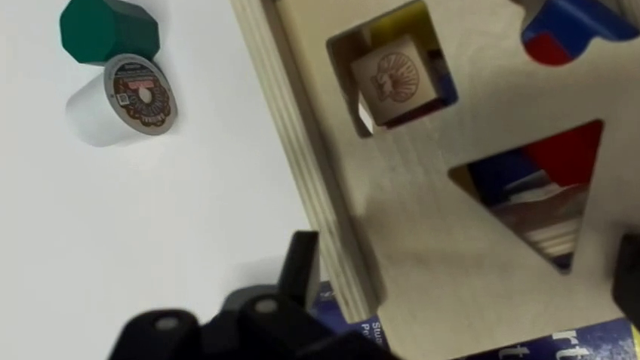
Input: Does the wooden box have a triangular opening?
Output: Yes, there is a triangular cut-out in the wood.
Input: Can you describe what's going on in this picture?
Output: A light wooden box with shaped cut-outs sits on a white surface, with colourful pieces visible through its openings. To the left are a dark green block and a small white pod with a printed top. Black gripper parts show along the bottom edge, and a blue printed item lies partly under the box.
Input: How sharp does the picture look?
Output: Somewhat soft and slightly blurry.
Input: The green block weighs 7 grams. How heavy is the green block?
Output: The green block weighs 7 grams.
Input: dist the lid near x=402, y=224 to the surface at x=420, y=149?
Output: 2.5 cm
